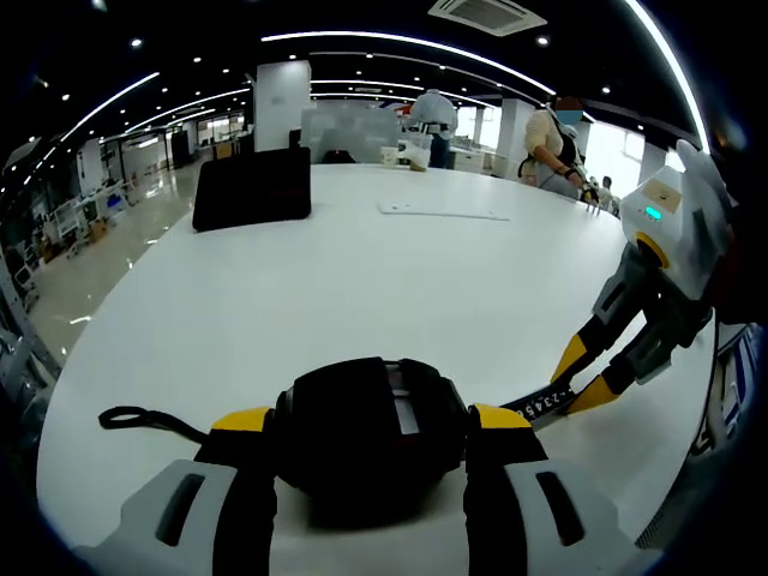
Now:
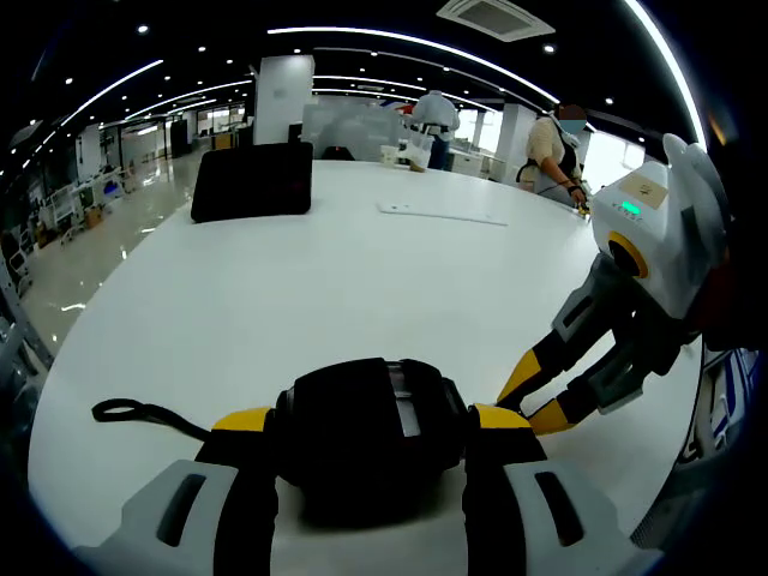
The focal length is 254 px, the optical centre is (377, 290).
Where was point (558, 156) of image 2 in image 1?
[556, 147]
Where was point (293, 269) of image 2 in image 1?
[294, 273]
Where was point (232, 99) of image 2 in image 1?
[231, 107]
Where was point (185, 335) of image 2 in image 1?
[188, 342]
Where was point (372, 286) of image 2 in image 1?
[373, 286]
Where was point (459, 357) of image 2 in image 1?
[462, 354]
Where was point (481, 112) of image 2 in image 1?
[480, 108]
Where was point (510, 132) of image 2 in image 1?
[510, 127]
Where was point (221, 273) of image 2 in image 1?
[223, 279]
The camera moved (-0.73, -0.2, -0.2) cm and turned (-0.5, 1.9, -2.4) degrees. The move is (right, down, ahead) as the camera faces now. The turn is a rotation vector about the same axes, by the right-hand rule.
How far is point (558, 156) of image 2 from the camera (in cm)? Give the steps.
Same point in image 1: (556, 147)
Lens distortion: too large to triangulate
Estimated depth: about 105.2 cm
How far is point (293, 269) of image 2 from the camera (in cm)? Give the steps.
Same point in image 1: (294, 273)
Lens distortion: small
Without the rotation = (294, 273) rotated by (0.5, -1.9, 2.4) degrees = (285, 267)
Parallax in x = 285 - 293 = -8 px, too small to triangulate
Estimated depth: about 28.0 cm
